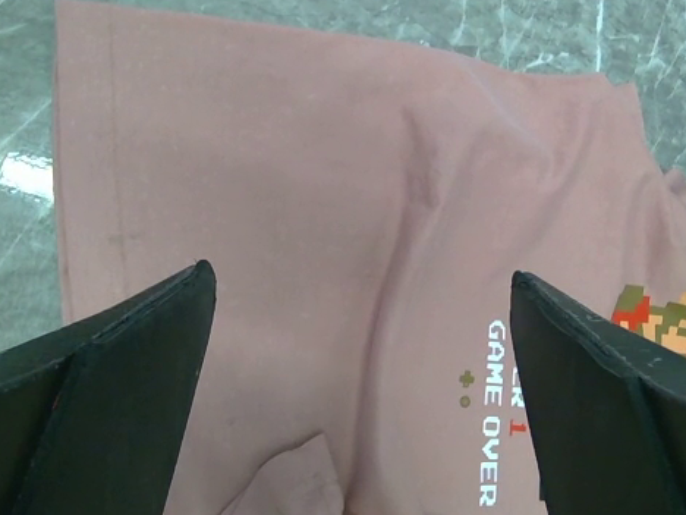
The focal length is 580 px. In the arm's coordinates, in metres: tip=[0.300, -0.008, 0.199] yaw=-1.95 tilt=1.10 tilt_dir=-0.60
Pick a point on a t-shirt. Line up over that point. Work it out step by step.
T-shirt: pixel (364, 187)
Where the gripper would land: (236, 297)
Offset right in the picture ≈ 0.072 m
Offset up in the picture ≈ 0.068 m
Picture right, in the arm's axes = (cos(yaw), sin(yaw)) = (cos(-1.95), sin(-1.95)) = (-0.370, -0.929)
Picture up, in the arm's axes = (-sin(yaw), cos(yaw)) = (0.929, -0.370)
Move = offset right × picture right + offset up × picture up = 0.072 × (-0.370, -0.929) + 0.068 × (0.929, -0.370) = (0.037, -0.092) m
Goal = tip + move = (0.300, -0.008) + (0.037, -0.092) = (0.337, -0.100) m
Distance to move = √(0.037² + (-0.092)²) = 0.099 m
Lined up to begin with (within 0.02 m)? 0.099 ≥ 0.02, so no
